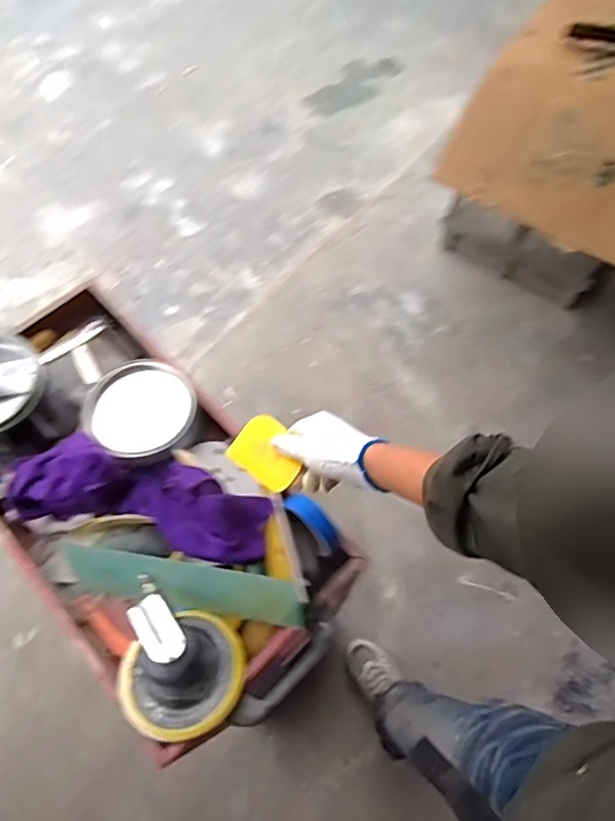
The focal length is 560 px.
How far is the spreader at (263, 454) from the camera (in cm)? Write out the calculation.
Endpoints: (241, 429), (298, 477)
Real size ≈ 8.9 cm
Size in the image = √((298 - 241)² + (477 - 429)²) = 75 px
Depth = focal length × real size / size in the image = 560 × 8.9 / 75 = 66.5 cm
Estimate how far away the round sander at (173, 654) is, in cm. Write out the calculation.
Endpoints: (150, 583), (150, 740)
Real size ≈ 18.4 cm
Size in the image = 740 - 583 = 157 px
Depth = focal length × real size / size in the image = 560 × 18.4 / 157 = 65.6 cm
